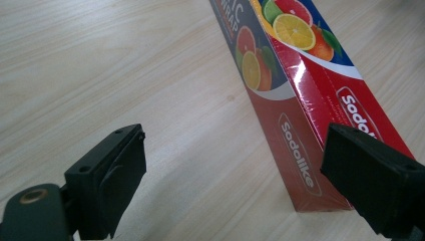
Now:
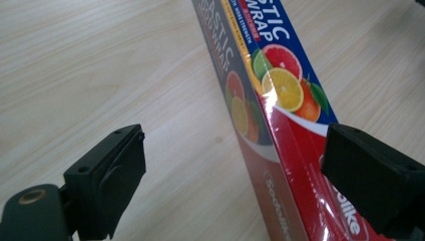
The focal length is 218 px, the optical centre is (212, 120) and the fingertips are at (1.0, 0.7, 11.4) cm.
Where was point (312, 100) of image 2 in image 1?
[324, 43]
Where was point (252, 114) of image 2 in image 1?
[264, 61]
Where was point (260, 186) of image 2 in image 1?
[274, 136]
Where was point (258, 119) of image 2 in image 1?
[270, 62]
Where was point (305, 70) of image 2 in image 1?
[315, 18]
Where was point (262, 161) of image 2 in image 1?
[276, 106]
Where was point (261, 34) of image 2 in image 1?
out of view
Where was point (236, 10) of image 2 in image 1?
out of view
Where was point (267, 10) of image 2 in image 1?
out of view
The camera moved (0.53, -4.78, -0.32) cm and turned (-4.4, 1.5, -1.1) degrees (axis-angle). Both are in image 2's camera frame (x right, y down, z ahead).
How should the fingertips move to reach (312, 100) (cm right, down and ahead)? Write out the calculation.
In image 1: (324, 43)
Lens distortion: small
Corrected for the turn = (324, 43) rotated by (4.4, -1.5, 1.1) degrees = (322, 27)
Shift in y = 27 - 100 = -73 px
Pixels from centre = 27 - 120 = -93 px
Depth = (focal length * move down - pixels from centre * move ahead) / shift = (218 * (-4.78) - (-93) * (-0.32)) / (-73) = (-1042.04 - 29.76) / (-73) = -1071.8 / (-73) = 14.7 cm
Right of the camera = (x - centre x) * depth / focal length = (312 - 212) * 14.7 / 218 = 6.7 cm
Down from the camera = (y - centre y) * depth / focal length = (100 - 120) * 14.7 / 218 = -1.3 cm
From the fingertips = (right, down, depth) - fingertips = (6.7, -1.3, 14.7) - (1.0, 0.7, 11.4) = (5.7, -2.0, 3.3) cm
Between the fingers? no
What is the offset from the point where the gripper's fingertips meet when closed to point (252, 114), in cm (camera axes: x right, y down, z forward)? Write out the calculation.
In image 1: (264, 61)
Lens distortion: small
Corrected for the turn = (264, 61) rotated by (4.4, -1.5, 1.1) degrees = (260, 44)
Shift in y = 44 - 114 = -70 px
Pixels from centre = 44 - 120 = -76 px
Depth = (focal length * move down - pixels from centre * move ahead) / shift = (218 * (-4.78) - (-76) * (-0.32)) / (-70) = (-1042.04 - 24.32) / (-70) = -1066.36 / (-70) = 15.2 cm
Right of the camera = (x - centre x) * depth / focal length = (252 - 212) * 15.2 / 218 = 2.8 cm
Down from the camera = (y - centre y) * depth / focal length = (114 - 120) * 15.2 / 218 = -0.4 cm
From the fingertips = (right, down, depth) - fingertips = (2.8, -0.4, 15.2) - (1.0, 0.7, 11.4) = (1.8, -1.1, 3.8) cm
Between the fingers? no
